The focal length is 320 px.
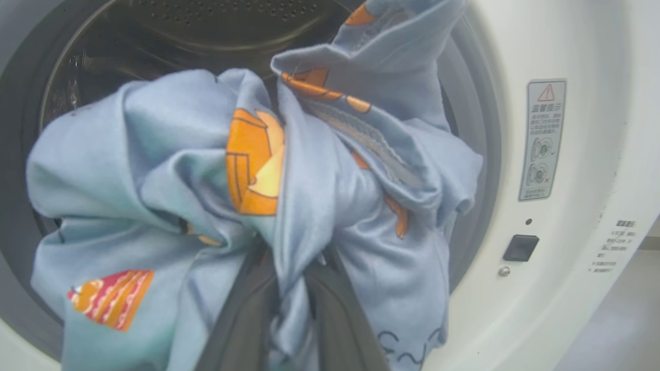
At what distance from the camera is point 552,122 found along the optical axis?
0.674 ft

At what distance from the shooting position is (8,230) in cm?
16.8

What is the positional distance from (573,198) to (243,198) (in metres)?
0.248

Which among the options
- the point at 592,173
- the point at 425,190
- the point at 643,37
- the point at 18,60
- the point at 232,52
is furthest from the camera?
the point at 232,52

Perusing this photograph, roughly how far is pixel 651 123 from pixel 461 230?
130mm

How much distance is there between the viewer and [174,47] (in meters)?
0.398

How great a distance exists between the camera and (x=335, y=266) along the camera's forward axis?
0.080 metres

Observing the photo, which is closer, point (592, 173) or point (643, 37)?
point (643, 37)

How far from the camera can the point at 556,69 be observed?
18.8 centimetres

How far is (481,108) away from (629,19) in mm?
84

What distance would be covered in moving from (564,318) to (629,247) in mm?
75

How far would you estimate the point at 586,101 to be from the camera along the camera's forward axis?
20.1 centimetres

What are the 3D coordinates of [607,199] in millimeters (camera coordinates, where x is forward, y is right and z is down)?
(223, 185, 9)

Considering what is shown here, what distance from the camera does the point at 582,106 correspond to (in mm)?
203

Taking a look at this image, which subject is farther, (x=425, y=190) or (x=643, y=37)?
(x=643, y=37)

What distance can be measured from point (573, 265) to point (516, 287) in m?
0.043

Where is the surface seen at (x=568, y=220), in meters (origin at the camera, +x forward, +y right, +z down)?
(0.242, 0.171, 0.025)

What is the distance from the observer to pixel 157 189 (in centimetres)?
7.4

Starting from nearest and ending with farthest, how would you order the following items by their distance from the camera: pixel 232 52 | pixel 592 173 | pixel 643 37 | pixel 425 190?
pixel 425 190
pixel 643 37
pixel 592 173
pixel 232 52

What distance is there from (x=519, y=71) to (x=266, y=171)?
0.174 m

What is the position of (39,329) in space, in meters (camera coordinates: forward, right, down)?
(0.189, -0.189, 0.095)

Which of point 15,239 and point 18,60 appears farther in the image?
point 15,239

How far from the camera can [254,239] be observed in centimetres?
8.3
